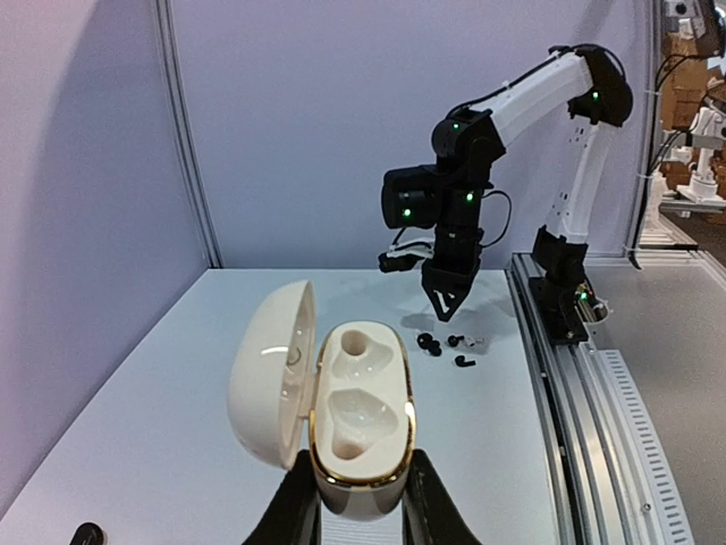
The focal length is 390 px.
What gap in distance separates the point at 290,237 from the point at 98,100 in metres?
0.528

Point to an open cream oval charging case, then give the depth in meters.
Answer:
(361,414), 0.082 meters

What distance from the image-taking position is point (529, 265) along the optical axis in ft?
2.587

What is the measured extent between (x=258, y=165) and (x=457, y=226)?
528mm

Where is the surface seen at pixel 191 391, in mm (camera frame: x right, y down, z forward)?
(-265, 195, 549)

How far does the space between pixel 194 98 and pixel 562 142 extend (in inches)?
31.83

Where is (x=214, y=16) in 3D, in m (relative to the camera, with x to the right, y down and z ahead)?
(-0.311, -0.539, 0.671)

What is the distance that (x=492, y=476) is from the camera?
0.382 meters

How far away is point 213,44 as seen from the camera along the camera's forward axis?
2.308 feet

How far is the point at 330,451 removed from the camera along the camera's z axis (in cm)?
7.3

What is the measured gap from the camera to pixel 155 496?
37.9 centimetres

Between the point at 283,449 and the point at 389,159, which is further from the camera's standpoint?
the point at 389,159

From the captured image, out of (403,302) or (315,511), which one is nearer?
(315,511)

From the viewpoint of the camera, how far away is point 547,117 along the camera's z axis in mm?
678

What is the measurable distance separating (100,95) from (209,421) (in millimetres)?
595

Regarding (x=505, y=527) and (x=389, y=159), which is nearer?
(x=505, y=527)

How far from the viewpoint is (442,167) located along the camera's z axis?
455 mm

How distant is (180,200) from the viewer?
831 mm
